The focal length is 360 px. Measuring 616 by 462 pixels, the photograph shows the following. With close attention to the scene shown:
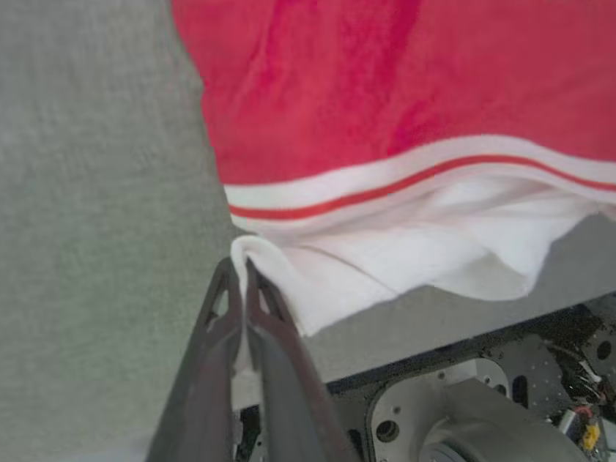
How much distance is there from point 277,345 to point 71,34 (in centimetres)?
11.4

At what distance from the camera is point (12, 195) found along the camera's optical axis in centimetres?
10.7

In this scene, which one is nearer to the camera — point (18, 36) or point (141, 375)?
point (18, 36)

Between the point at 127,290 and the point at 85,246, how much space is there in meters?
0.02

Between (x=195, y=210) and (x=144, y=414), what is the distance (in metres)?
0.09

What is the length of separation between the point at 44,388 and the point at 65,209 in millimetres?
75

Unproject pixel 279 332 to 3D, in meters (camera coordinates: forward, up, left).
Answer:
(0.074, -0.021, 0.006)

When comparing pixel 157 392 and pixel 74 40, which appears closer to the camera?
pixel 74 40

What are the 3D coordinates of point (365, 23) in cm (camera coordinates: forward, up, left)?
(11.9, 6.8, -1.9)

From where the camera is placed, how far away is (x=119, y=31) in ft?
0.34

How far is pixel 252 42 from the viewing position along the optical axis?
113 mm

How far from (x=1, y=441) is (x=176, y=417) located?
0.14 metres

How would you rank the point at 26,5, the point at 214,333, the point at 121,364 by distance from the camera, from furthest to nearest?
the point at 121,364
the point at 26,5
the point at 214,333

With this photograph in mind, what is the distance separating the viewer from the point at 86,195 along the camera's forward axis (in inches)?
4.47

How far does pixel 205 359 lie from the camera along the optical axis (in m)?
0.07

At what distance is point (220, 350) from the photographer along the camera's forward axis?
6.9cm

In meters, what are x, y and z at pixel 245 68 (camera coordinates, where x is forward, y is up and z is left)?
(0.113, 0.053, 0.020)

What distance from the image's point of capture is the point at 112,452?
0.471ft

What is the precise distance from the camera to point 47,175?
10.8cm

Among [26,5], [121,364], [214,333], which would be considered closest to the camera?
[214,333]

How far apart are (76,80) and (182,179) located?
0.155 feet

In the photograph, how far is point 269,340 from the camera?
73 mm

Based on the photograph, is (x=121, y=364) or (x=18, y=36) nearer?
(x=18, y=36)
